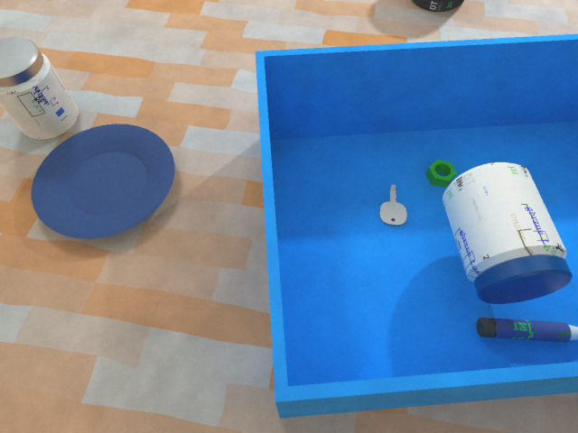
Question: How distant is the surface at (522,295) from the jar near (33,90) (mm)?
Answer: 500

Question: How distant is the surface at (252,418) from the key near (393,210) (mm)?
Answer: 238

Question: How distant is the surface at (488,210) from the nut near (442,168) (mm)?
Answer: 140

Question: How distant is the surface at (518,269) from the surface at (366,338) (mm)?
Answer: 139

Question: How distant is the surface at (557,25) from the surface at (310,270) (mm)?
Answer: 522

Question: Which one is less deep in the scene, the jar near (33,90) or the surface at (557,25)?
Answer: jar near (33,90)

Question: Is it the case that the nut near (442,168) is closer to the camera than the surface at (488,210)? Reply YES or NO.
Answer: NO.

